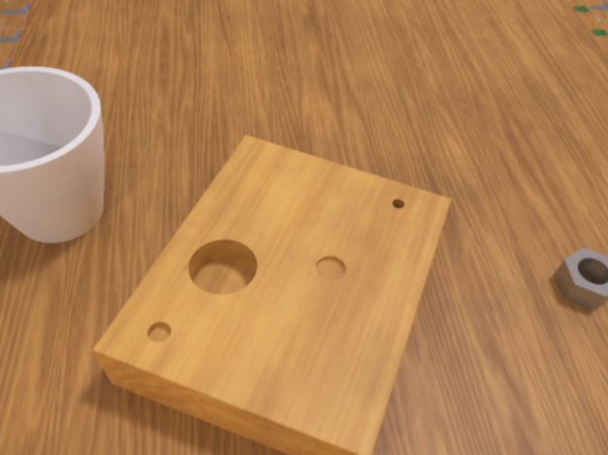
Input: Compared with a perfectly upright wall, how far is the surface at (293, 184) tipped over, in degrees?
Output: 90
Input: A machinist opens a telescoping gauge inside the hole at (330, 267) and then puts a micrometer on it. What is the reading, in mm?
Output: 16
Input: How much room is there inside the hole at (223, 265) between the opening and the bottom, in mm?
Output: 19
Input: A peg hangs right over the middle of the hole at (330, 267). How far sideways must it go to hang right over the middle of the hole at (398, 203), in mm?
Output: 64
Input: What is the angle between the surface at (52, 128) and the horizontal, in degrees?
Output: 77
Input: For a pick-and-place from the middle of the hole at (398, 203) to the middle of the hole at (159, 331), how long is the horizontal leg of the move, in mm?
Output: 154
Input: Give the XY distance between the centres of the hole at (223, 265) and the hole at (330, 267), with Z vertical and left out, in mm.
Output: 57
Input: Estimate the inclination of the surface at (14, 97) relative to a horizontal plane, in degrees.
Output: 79
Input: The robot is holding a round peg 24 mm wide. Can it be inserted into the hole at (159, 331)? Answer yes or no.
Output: no
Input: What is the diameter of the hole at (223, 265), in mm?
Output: 36
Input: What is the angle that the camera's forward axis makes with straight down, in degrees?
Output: 40
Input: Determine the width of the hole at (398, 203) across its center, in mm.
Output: 8
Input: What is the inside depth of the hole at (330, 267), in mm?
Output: 3
